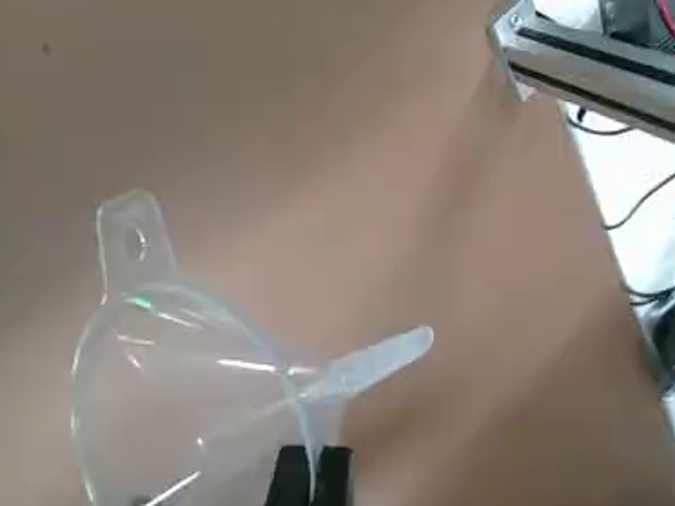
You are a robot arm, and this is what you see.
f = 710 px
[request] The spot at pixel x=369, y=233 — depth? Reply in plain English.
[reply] In camera coordinates, the spot at pixel x=369, y=233 has a depth of 0.580m.
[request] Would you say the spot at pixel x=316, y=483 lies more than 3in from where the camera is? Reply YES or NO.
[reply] YES
